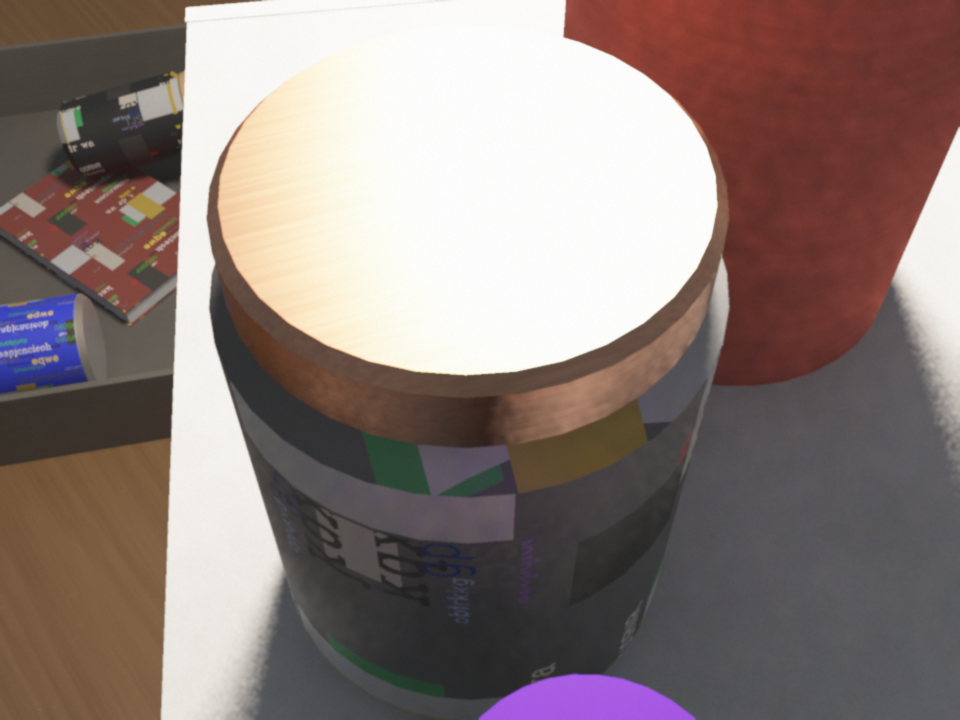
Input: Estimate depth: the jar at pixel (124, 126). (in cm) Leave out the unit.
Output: 91.5
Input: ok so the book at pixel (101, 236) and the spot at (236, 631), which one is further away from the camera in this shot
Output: book at pixel (101, 236)
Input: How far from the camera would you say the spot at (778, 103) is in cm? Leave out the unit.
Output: 20.0
